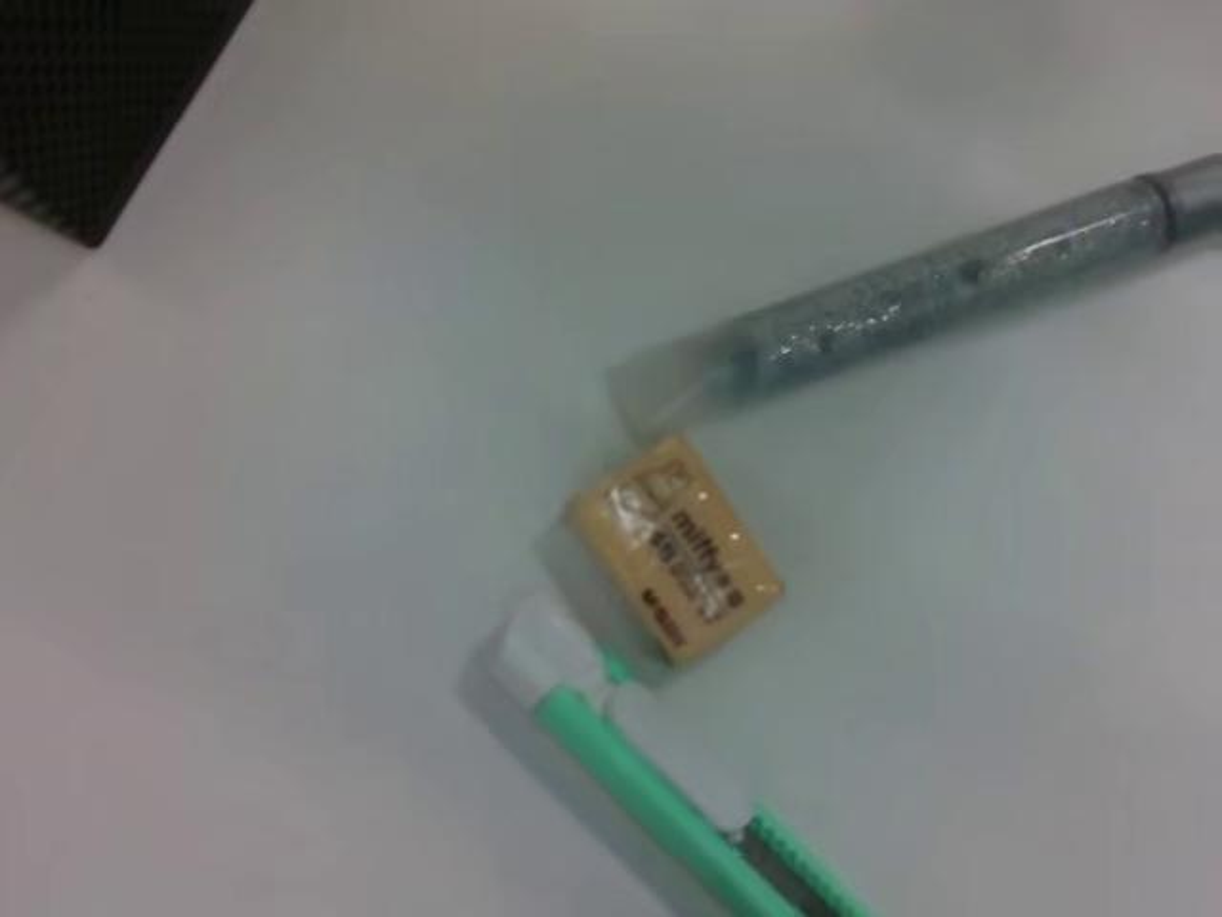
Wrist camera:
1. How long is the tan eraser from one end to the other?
3.1 cm.
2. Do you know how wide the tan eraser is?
2.1 cm.
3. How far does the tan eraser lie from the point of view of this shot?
18.4 cm.
